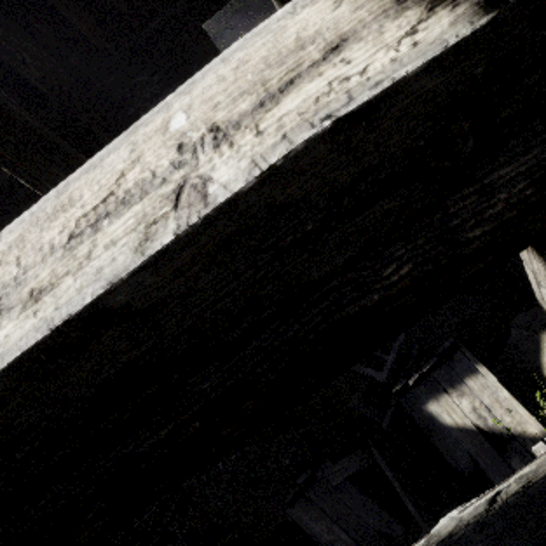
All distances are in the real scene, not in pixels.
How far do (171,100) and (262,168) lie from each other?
1.22 ft

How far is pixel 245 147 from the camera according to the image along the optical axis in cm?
117

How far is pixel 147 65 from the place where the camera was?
7974mm

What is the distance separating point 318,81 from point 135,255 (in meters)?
0.52

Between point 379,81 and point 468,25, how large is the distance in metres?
0.20

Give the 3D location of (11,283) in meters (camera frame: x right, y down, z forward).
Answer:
(-0.58, 0.02, 1.33)

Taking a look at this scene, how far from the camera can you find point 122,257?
47.4 inches

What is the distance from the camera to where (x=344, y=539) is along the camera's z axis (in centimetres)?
579

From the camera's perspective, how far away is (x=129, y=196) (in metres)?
1.27

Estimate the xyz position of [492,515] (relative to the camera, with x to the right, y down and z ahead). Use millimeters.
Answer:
(1350, 1480, 3259)

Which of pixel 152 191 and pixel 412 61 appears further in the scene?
pixel 152 191

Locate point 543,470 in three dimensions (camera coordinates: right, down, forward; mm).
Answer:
(1649, 1196, 3213)

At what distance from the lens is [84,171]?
1.40m

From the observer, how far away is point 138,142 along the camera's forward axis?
4.43ft

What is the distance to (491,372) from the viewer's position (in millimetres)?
6052

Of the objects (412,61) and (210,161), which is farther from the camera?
(210,161)

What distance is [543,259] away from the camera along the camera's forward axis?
1.88 meters

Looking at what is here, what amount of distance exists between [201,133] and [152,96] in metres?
7.62

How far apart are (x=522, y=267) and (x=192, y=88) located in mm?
6093

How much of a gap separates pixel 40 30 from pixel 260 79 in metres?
7.04
